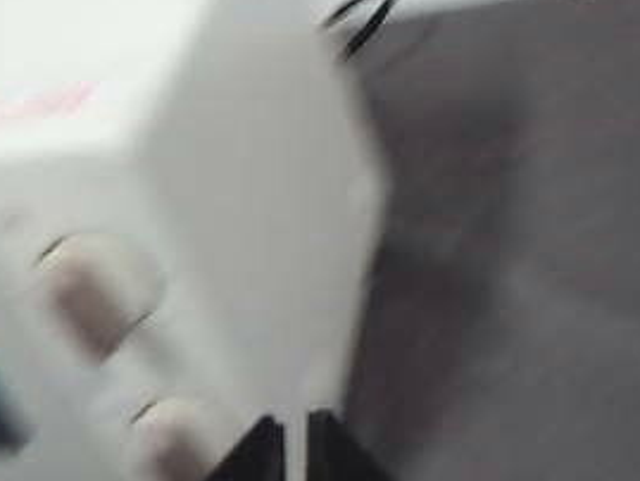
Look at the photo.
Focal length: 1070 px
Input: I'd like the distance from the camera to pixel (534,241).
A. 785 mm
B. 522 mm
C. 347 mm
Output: B
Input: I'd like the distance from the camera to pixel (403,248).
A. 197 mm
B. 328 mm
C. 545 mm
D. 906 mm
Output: C
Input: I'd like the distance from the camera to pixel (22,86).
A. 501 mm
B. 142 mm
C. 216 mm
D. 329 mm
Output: D
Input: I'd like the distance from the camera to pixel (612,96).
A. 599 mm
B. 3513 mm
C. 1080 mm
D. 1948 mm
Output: A
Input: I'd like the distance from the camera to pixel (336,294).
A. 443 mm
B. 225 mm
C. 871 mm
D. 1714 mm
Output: A
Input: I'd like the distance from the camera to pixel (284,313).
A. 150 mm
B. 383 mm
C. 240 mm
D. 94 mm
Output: B
